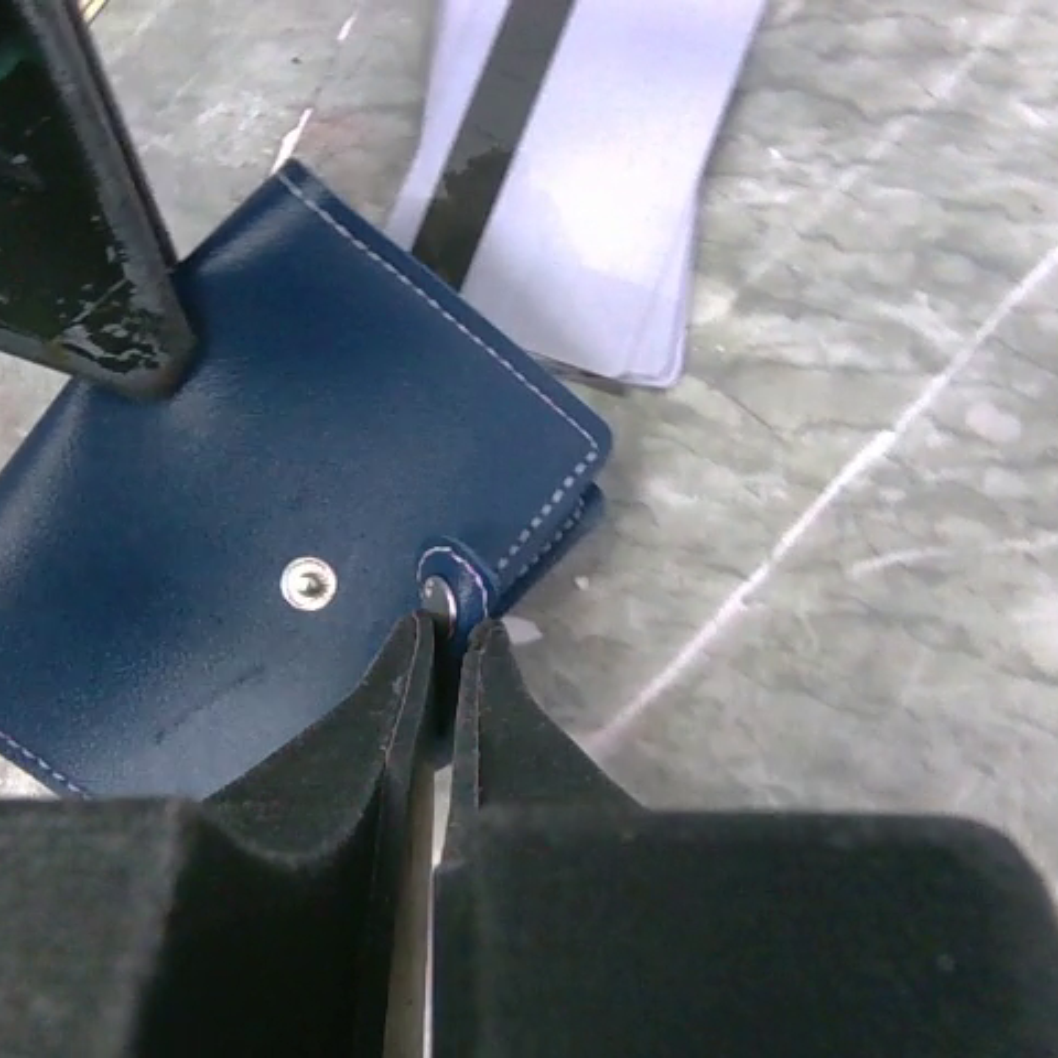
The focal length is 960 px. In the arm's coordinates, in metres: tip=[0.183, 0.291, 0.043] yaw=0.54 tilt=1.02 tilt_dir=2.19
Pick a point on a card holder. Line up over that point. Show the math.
Card holder: at (146, 616)
Where the gripper would land: (487, 648)
Gap right in the picture ~ -0.050 m
Gap up in the picture ~ 0.004 m
Picture right, in the arm's axes = (cos(yaw), sin(yaw)) = (cos(0.54), sin(0.54)) = (0.858, 0.514)
Picture up, in the arm's axes = (-sin(yaw), cos(yaw)) = (-0.514, 0.858)
Move = gap right * picture right + gap up * picture up = -0.050 * (0.858, 0.514) + 0.004 * (-0.514, 0.858) = (-0.045, -0.022) m
New position = tip + move = (0.183, 0.291) + (-0.045, -0.022) = (0.138, 0.269) m
Distance to move = sqrt((-0.045)**2 + (-0.022)**2) = 0.050 m
Lined up already (within 0.02 m)? 0.050 >= 0.02, so no
